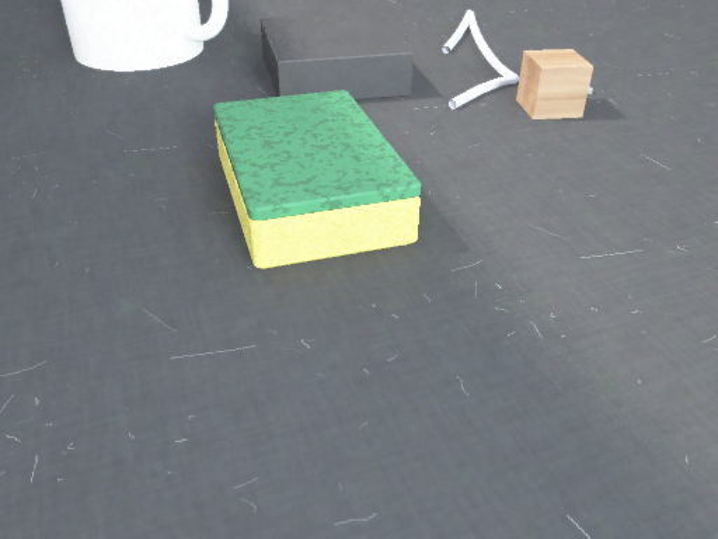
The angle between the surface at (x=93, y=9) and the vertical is 0°.
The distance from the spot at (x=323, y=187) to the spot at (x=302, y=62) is 0.156m.
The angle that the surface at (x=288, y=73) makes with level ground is 90°.
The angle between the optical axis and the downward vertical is 54°.
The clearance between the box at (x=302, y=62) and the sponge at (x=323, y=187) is 0.054m.
